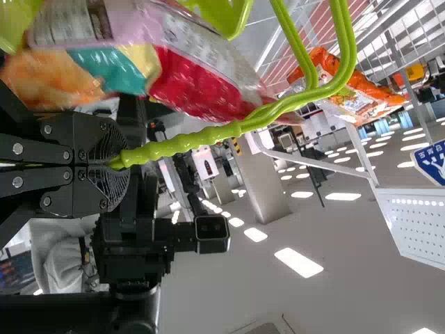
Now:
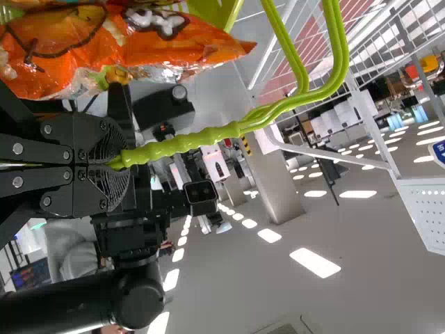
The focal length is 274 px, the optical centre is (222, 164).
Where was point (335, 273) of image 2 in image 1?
[318, 273]
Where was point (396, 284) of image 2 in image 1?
[375, 285]
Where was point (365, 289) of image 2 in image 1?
[345, 289]
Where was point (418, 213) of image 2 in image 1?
[393, 220]
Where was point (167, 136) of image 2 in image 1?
[157, 133]
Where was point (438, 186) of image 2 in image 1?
[412, 196]
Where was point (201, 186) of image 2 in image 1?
moved
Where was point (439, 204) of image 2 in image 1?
[412, 213]
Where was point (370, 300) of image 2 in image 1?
[350, 300]
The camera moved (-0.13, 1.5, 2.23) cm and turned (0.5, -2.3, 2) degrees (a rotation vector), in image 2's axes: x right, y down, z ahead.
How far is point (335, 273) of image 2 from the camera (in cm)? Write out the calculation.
Match in image 1: (318, 273)
Lens distortion: small
Corrected for the turn = (318, 273) rotated by (-0.5, 2.3, -2) degrees = (335, 274)
Disparity in y = 274 - 273 = 1 px, too small to triangulate
Depth ≈ 315.2 cm
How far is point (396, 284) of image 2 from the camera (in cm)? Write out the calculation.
Match in image 1: (375, 285)
Lens distortion: small
Corrected for the turn = (375, 285) rotated by (-0.5, 2.3, -2) degrees = (395, 285)
Disparity in x = 395 - 396 = -1 px, too small to triangulate
Depth ≈ 257.8 cm
